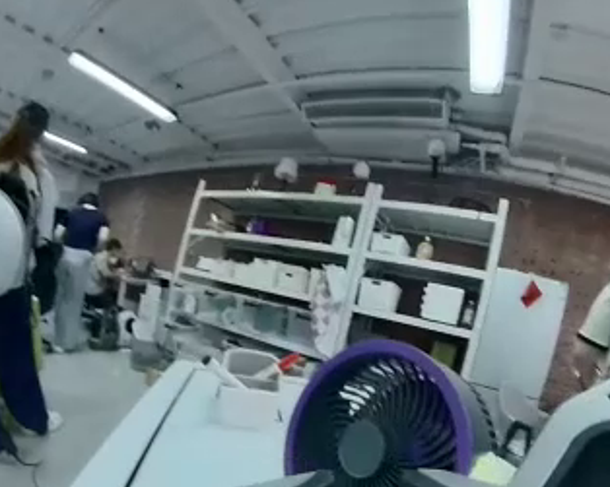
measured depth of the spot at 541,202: 89 inches
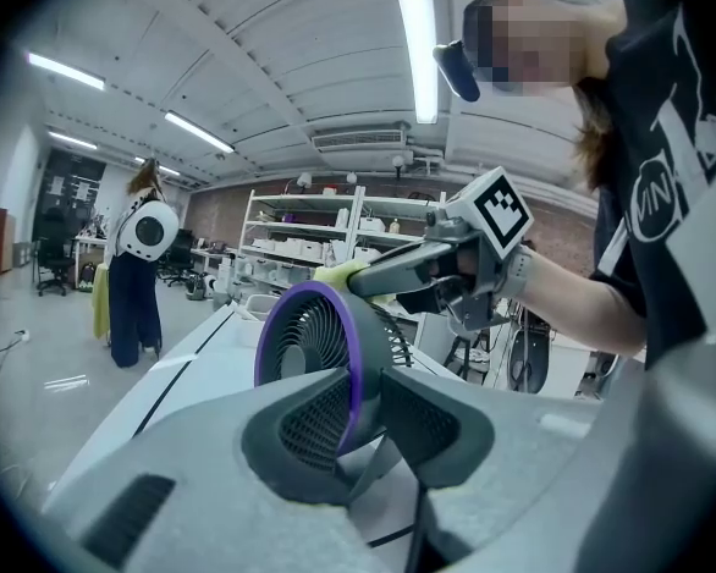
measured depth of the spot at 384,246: 104 inches
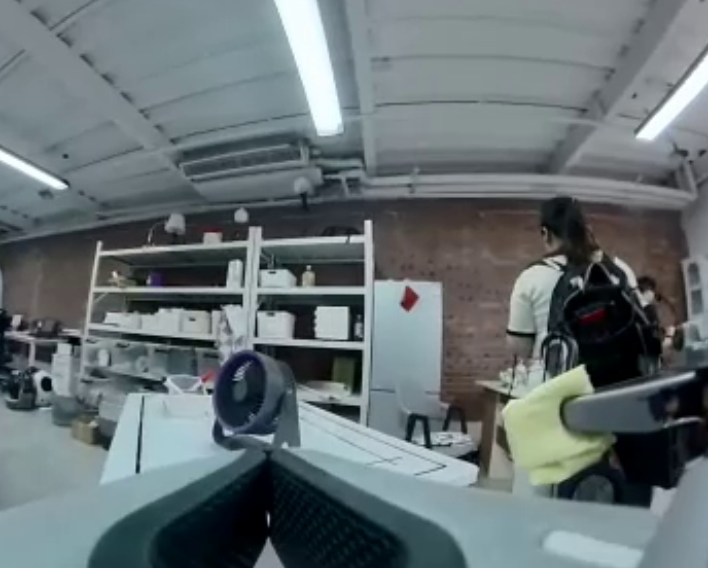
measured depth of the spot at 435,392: 92 inches
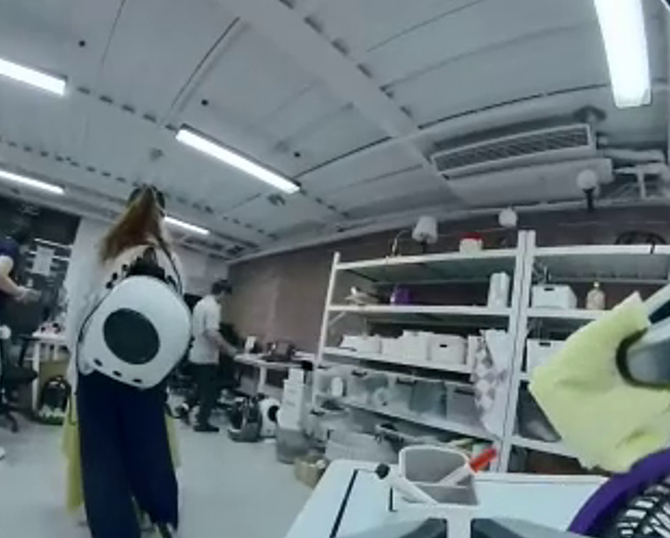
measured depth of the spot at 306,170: 152 inches
